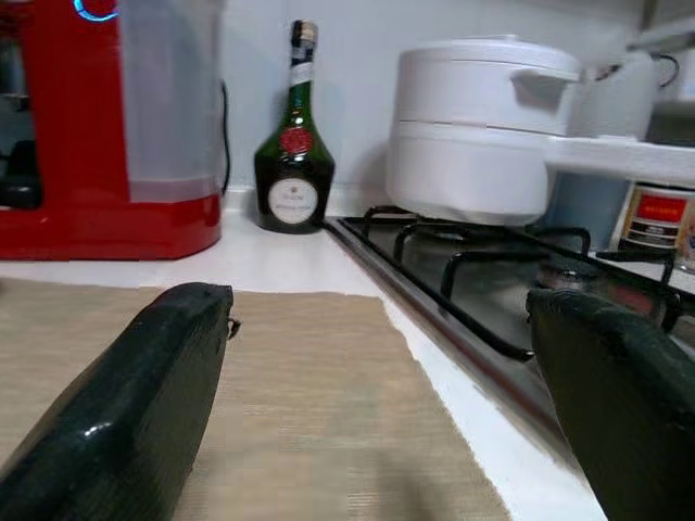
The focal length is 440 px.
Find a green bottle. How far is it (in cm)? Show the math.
Location: (295, 165)
Edges: (294, 24), (294, 232)
Apparent span = 232 - 24 = 208 px
Real span ≈ 24.3 cm
Distance from the camera = focal length · real span / apparent span = 440 · 24.3 / 208 = 51.4 cm
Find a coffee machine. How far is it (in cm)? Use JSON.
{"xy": [116, 178], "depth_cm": 36.6}
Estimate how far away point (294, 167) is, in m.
0.519
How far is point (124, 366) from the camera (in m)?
0.062
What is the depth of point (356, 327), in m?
0.290
